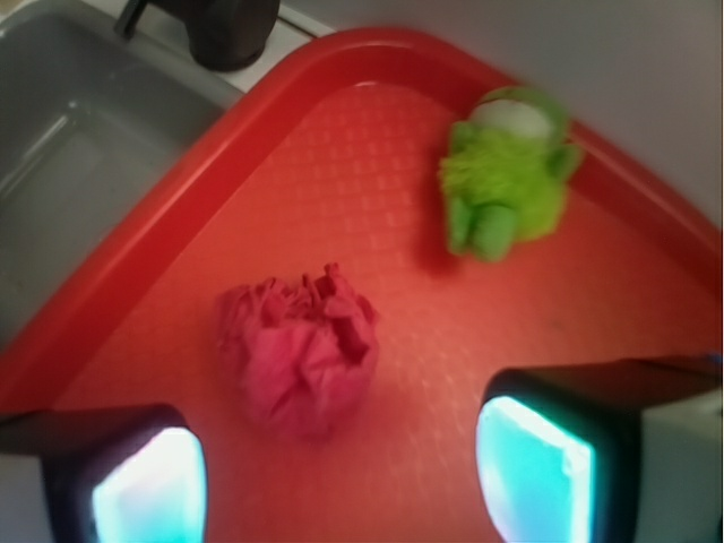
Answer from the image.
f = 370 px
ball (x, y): <300, 356>
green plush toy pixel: <506, 177>
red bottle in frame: no
